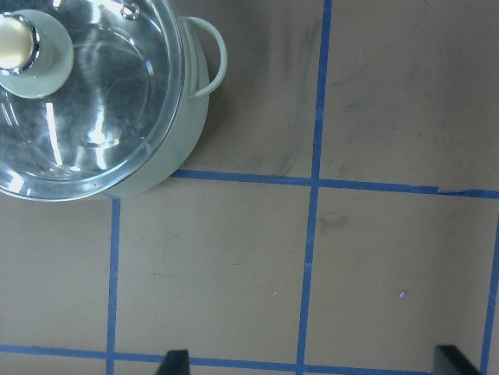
> Shift needed to aim at the lid near [89, 67], excluding any forward motion? (Unit: centimeters) Digits only. Count right and down as positive.
(-19.6, -17.3)
> Is the gripper going to be short of the lid near [89, 67] even after moving 60 cm in the direction it points? Answer yes or no.
No.
